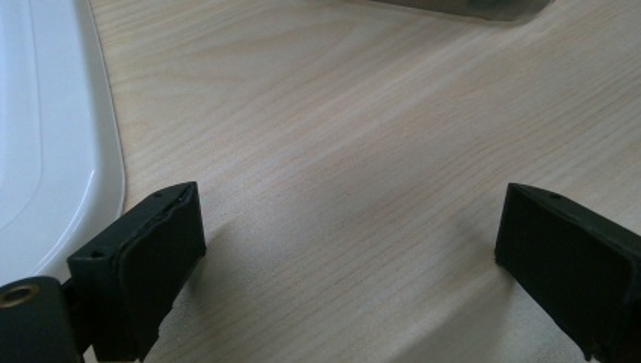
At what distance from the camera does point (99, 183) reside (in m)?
0.11

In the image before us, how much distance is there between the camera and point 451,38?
0.471 feet

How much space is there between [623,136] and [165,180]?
0.548 ft

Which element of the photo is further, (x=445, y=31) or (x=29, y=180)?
(x=445, y=31)

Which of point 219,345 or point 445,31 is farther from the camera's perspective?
point 445,31

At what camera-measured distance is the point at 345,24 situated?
14.8 cm

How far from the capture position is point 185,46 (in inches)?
5.64

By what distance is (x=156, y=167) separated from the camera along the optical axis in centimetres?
11.7

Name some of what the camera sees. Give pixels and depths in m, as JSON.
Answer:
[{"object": "white lid", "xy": [44, 152], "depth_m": 0.116}]

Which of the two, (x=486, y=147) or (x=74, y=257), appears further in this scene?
(x=486, y=147)

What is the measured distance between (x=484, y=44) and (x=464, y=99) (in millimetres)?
33

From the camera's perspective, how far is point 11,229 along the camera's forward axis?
0.10 m

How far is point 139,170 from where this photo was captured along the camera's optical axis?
0.383 ft

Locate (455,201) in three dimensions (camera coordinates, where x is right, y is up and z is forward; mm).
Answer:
(45, -7, 110)

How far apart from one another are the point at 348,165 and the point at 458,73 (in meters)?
0.06

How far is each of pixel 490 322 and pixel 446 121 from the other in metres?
0.07

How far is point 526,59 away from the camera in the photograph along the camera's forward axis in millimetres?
138

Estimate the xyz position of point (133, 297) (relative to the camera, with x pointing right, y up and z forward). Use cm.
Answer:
(-3.5, -2.1, 6.1)
